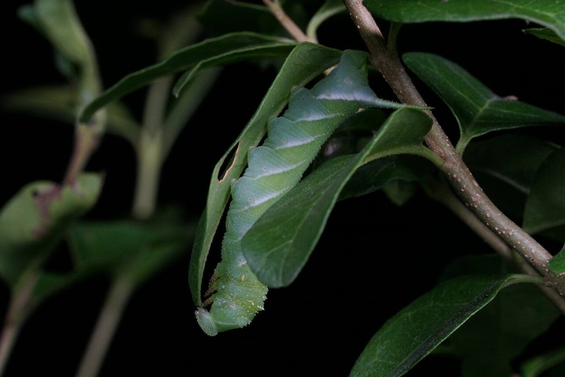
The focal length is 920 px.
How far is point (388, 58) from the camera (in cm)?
21.0
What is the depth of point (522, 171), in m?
0.256
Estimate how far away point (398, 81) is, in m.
0.208
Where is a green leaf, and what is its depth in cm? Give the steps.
Pixel: (249, 137)
Opposite edges: (193, 298), (310, 44)
Span in pixels = sqrt((310 - 193)^2 + (298 - 44)^2) = 280 px
Real span ≈ 6.2 cm
Distance = focal length * real span / span in pixels = 920 * 6.2 / 280 = 20.4 cm
